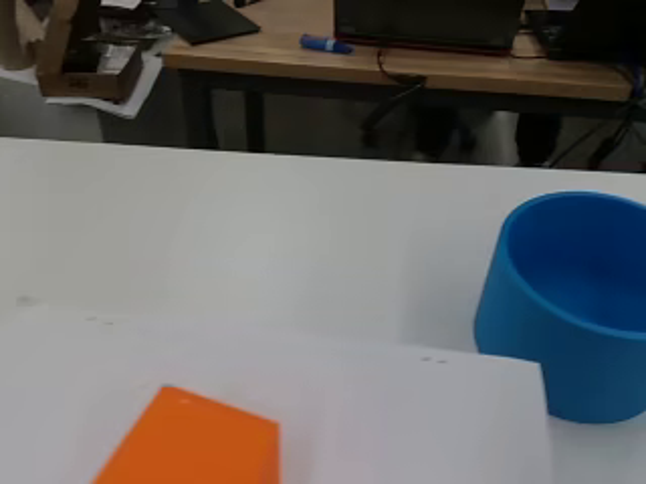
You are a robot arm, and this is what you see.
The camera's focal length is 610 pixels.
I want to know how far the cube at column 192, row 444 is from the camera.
The camera is 0.23 metres from the cube at column 192, row 444.
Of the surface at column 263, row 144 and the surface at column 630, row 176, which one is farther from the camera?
It would be the surface at column 263, row 144.
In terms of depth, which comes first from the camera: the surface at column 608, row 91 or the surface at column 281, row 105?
Should be the surface at column 608, row 91.
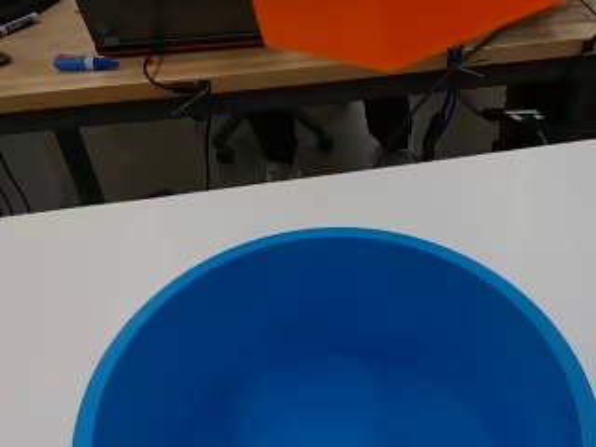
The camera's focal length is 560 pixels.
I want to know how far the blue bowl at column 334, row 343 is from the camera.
The camera is 0.29 metres from the blue bowl at column 334, row 343.
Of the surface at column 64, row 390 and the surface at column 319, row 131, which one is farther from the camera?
It would be the surface at column 319, row 131.
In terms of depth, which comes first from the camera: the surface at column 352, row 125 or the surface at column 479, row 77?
Should be the surface at column 479, row 77.
